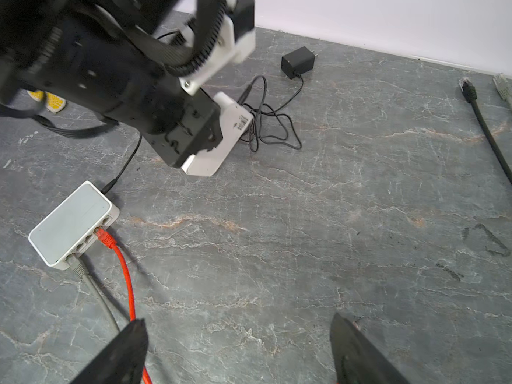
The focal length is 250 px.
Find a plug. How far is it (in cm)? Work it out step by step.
Pixel: (297, 62)
Edge pixels: (282, 70), (314, 55)
Size in pixels = sqrt((314 - 282)^2 + (70 - 55)^2) = 35 px
Real size: about 6.1 cm
Distance = focal length * real size / size in pixels = 250 * 6.1 / 35 = 43.6 cm
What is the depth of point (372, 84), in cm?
43.4
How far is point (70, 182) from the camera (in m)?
0.40
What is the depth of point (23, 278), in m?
0.34
